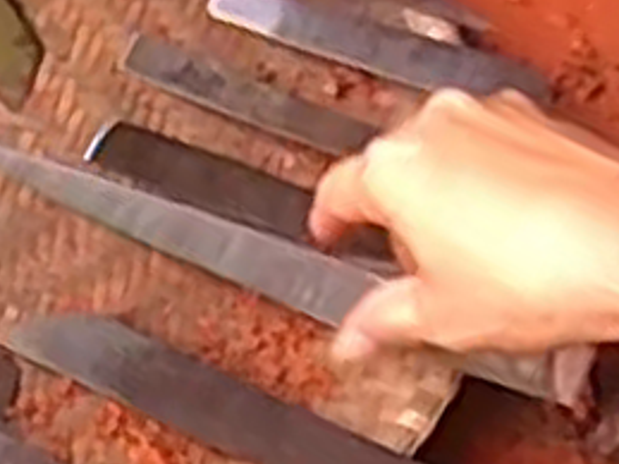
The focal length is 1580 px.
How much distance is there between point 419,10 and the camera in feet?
2.007

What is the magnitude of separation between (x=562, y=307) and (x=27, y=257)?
0.207m

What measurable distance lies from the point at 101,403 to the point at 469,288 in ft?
0.478

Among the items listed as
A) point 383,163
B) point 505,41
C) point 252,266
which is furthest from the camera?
point 505,41

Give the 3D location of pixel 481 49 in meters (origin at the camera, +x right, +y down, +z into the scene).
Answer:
(0.063, -0.069, 0.607)

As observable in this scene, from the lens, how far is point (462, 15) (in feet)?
2.005

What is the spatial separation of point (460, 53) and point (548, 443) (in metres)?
0.147

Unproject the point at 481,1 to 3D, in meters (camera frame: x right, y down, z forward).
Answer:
(0.068, -0.092, 0.647)

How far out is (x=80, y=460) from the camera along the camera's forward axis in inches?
20.36

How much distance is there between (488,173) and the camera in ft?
1.466

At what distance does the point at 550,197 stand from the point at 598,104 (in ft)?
0.683

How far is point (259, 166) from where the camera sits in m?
0.588

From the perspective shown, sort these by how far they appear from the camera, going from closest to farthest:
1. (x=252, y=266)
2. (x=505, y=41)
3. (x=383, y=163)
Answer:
(x=383, y=163) → (x=252, y=266) → (x=505, y=41)

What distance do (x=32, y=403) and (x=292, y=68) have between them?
0.561 ft

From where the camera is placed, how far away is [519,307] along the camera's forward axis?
429mm

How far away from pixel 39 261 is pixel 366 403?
12.3 cm

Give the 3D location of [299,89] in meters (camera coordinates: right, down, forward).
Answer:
(-0.004, -0.054, 0.609)

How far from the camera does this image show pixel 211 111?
0.588 meters

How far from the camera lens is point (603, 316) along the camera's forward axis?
42.0 centimetres

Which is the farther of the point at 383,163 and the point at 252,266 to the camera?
the point at 252,266

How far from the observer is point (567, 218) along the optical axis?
16.94 inches

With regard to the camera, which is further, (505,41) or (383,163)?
(505,41)
